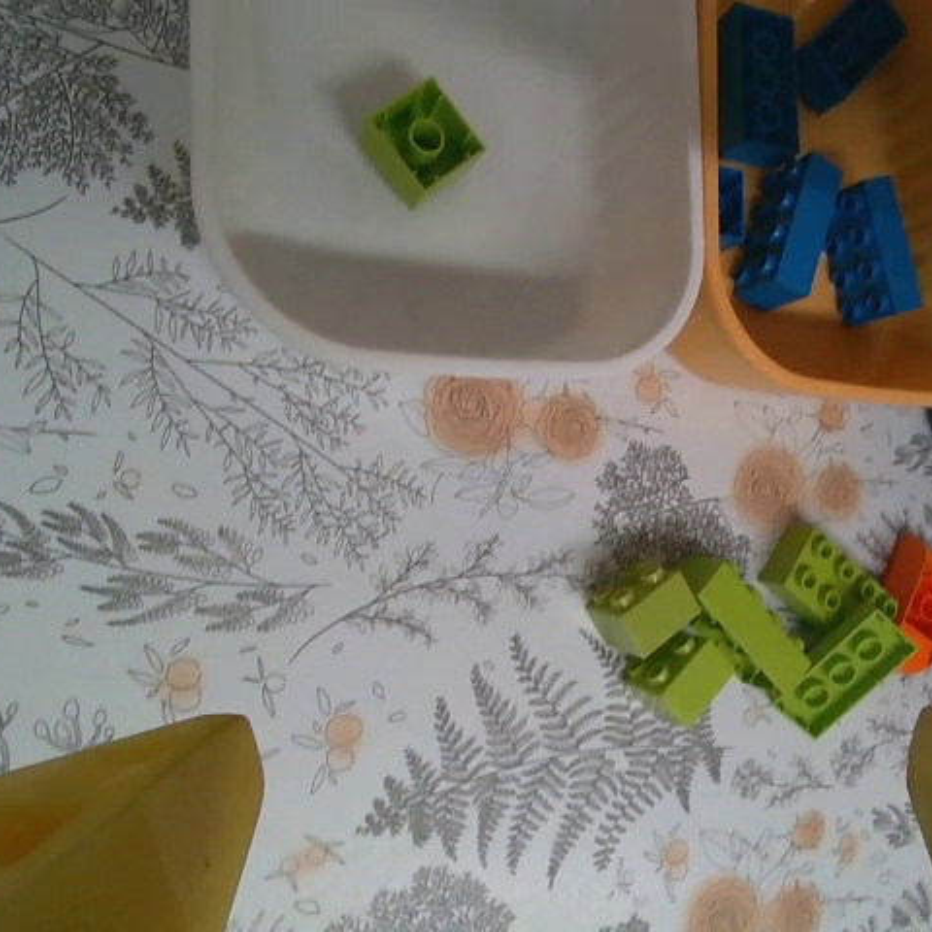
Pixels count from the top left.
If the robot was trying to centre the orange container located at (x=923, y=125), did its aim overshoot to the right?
no
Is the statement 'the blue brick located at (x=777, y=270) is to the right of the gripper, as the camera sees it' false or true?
true
